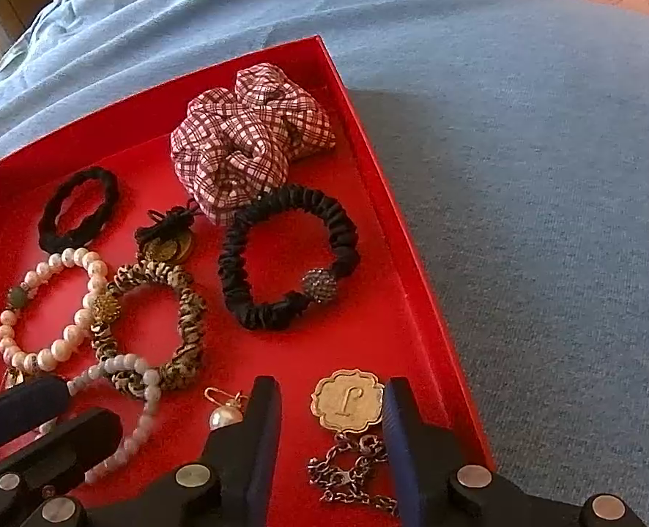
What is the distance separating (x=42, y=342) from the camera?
18.3cm

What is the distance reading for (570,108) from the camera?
208mm

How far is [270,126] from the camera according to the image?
19.7 centimetres

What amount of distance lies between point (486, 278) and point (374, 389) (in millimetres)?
60

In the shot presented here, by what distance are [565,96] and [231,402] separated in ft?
0.751

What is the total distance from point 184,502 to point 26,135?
340mm

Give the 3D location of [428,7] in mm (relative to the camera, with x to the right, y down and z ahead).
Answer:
(79, -198, 301)

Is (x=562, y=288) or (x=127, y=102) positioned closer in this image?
(x=562, y=288)

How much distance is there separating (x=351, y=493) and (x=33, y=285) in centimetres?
18.7

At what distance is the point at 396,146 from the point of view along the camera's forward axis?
0.215 m

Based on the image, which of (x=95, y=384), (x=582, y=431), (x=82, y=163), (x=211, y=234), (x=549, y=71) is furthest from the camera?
(x=82, y=163)

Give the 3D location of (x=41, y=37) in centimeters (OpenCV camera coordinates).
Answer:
(-39.0, -31.4, 47.3)

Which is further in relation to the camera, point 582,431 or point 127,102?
point 127,102

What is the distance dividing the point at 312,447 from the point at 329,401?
0.016 meters

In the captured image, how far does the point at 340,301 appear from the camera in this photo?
16.7cm

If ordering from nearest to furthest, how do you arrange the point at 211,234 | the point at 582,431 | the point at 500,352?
the point at 582,431 → the point at 500,352 → the point at 211,234

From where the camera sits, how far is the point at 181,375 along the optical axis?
15.4cm

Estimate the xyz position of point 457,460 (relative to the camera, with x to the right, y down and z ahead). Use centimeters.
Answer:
(2.6, 3.9, 8.1)

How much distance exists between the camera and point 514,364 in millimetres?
140

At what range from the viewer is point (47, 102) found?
333 mm

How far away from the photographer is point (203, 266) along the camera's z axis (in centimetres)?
19.0

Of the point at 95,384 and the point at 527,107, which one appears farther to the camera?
the point at 527,107

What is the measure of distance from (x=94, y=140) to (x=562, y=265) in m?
0.263
